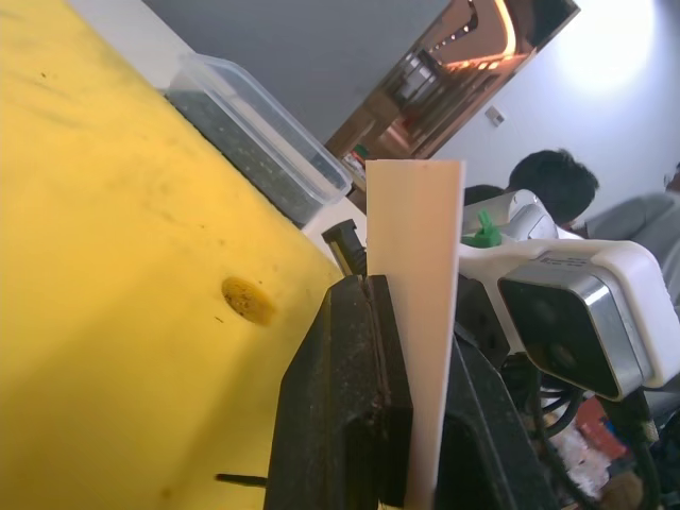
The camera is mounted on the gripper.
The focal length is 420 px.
<question>Checking: how far is pixel <225, 304> from my camera right now in cm? Just the number.</question>
<answer>25.1</answer>
<question>From this vantage point, how far off is pixel <240, 293> in cm? Just the number.</question>
<answer>26.8</answer>
<question>Is pixel <583, 329> less than 7.5 centimeters from the camera? True or false?</question>
<answer>False.</answer>
<question>Need depth of pixel <9, 81> from the camera. Use cm. Just the number.</question>
<answer>24.4</answer>
<question>Tell me which of pixel <46, 74> and pixel <533, 335> sits nearer to the lens.</question>
<answer>pixel <533, 335></answer>
<question>More than 40 centimeters between the camera and pixel <6, 165>? True or false?</question>
<answer>False.</answer>
<question>need distance pixel <533, 335> to pixel <9, 81>
Use cm. Just the number.</question>
<answer>31.0</answer>
